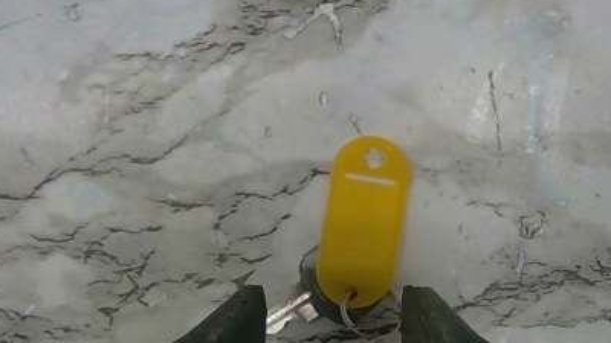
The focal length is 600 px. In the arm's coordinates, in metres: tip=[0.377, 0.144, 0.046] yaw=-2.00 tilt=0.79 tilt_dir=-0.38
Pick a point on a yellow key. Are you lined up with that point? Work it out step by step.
Yellow key: pixel (359, 250)
Going straight down, the gripper lands at: (339, 280)
Error right in the image ≈ 0.005 m
Error up in the image ≈ 0.009 m
Image right, in the arm's axes = (cos(yaw), sin(yaw)) = (cos(-2.00), sin(-2.00)) = (-0.416, -0.909)
Image up, in the arm's axes = (-sin(yaw), cos(yaw)) = (0.909, -0.416)
Move = error right × image right + error up × image up = 0.005 × (-0.416, -0.909) + 0.009 × (0.909, -0.416) = (0.006, -0.008) m
New position = tip + move = (0.377, 0.144) + (0.006, -0.008) = (0.383, 0.136) m
Length of the move = √(0.006² + (-0.008)²) = 0.010 m
Lined up (within 0.02 m)? 0.010 < 0.02, so yes
